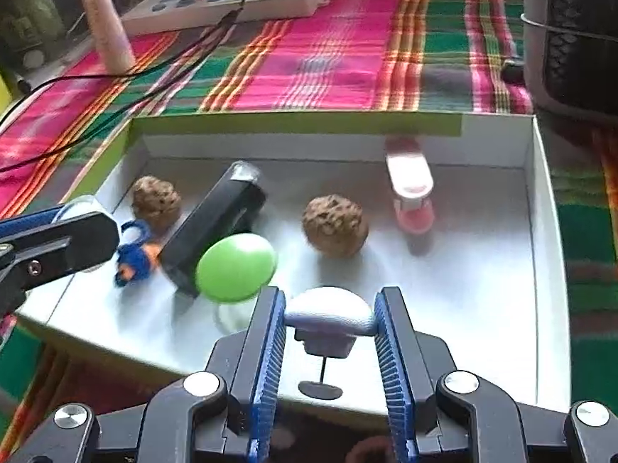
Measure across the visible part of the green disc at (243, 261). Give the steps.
True span ≈ 3.4 cm
Edges: (203, 295), (267, 241)
Span in pixels = √((267 − 203)² + (295 − 241)²) = 84 px
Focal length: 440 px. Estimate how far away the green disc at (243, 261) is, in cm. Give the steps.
Depth = focal length × true span ÷ span in pixels = 440 × 3.4 ÷ 84 = 17.8 cm
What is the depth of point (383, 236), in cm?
20.6
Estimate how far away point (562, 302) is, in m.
0.128
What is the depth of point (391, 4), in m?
0.411
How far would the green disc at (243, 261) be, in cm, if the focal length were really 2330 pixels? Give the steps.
Depth = focal length × true span ÷ span in pixels = 2330 × 3.4 ÷ 84 = 94.3 cm
